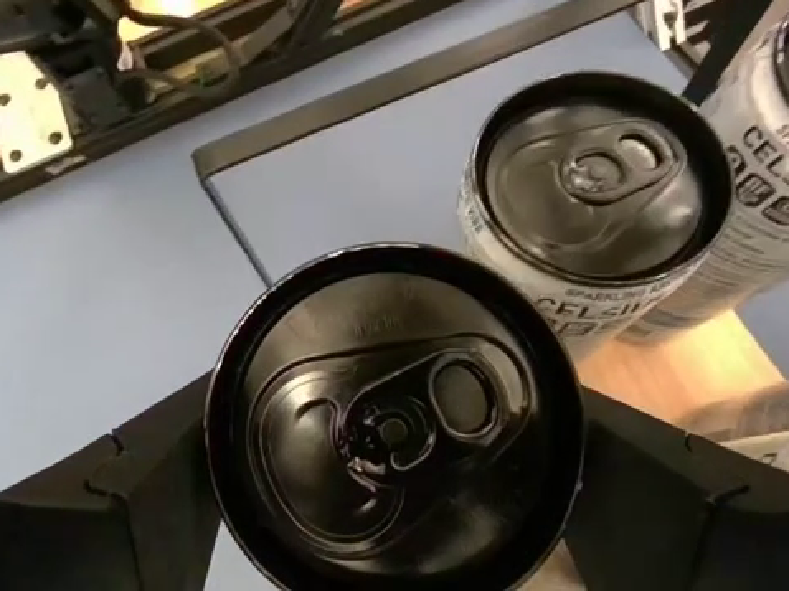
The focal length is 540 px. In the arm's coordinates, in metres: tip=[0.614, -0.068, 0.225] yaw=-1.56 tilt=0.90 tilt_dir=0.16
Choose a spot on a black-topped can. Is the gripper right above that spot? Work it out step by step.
Black-topped can: at (396, 430)
Where the gripper would land: (381, 390)
Offset right in the picture ≈ 0.004 m
Offset up in the picture ≈ -0.015 m
Picture right, in the arm's axes = (cos(yaw), sin(yaw)) = (cos(-1.56), sin(-1.56)) = (0.011, -1.000)
Picture up, in the arm's axes = (-sin(yaw), cos(yaw)) = (1.000, 0.011)
Move = offset right × picture right + offset up × picture up = 0.004 × (0.011, -1.000) + (-0.015) × (1.000, 0.011) = (-0.015, -0.004) m
Goal = tip + move = (0.614, -0.068) + (-0.015, -0.004) = (0.599, -0.072) m
Length of the move = √((-0.015)² + (-0.004)²) = 0.016 m
Lined up (within 0.02 m)? 0.016 < 0.02, so yes
